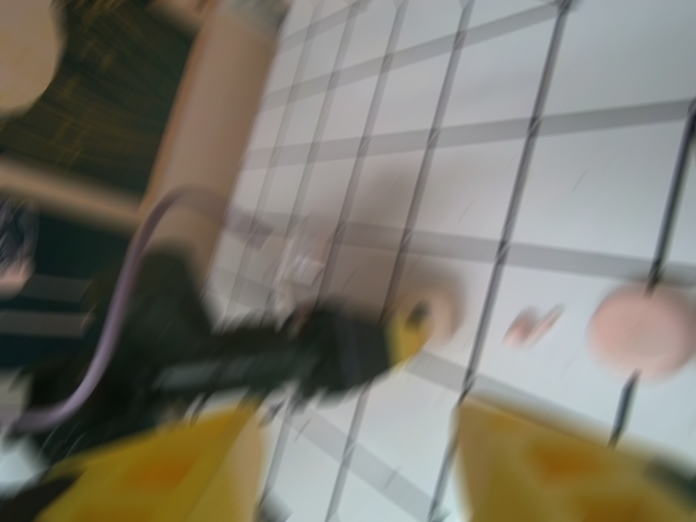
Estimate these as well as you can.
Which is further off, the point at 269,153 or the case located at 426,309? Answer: the point at 269,153
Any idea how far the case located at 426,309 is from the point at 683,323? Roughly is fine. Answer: 6in
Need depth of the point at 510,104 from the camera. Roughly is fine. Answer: 14in
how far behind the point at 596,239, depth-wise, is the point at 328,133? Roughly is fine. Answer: 10in
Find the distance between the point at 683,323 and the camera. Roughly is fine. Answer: 9in
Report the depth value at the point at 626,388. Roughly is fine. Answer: 10in
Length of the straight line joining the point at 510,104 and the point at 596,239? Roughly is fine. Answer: 5in
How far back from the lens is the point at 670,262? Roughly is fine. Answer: 10in
